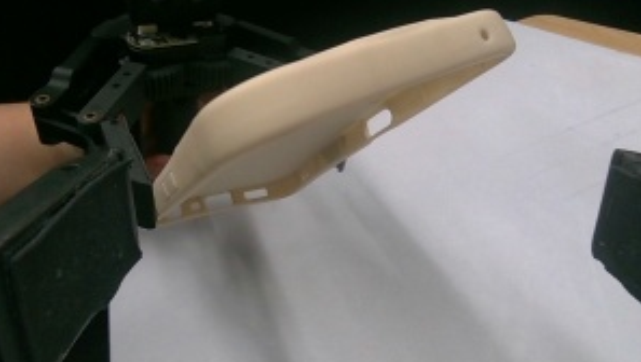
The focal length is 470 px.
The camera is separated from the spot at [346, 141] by 19.8cm.
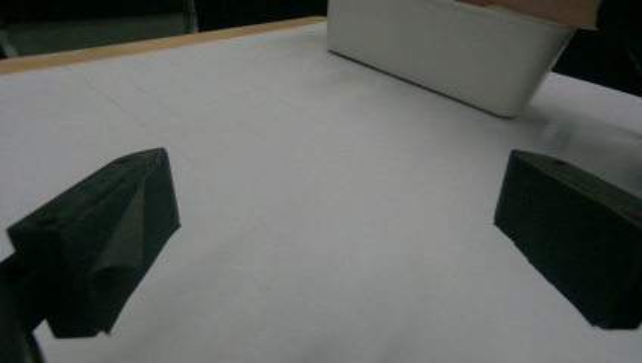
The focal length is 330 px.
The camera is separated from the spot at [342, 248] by 18.7cm.
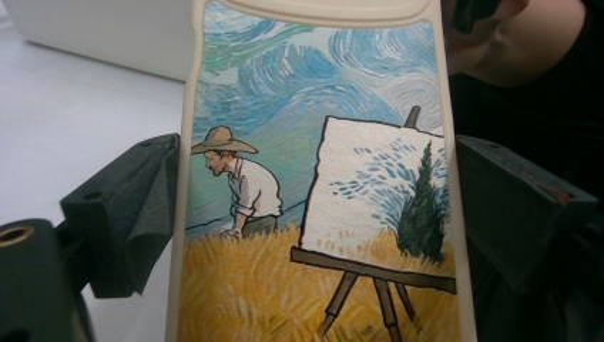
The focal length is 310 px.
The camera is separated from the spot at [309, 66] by 9.0cm.
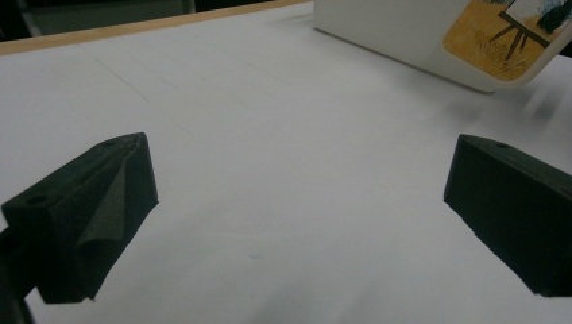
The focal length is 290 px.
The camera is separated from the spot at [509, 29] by 23.8cm.
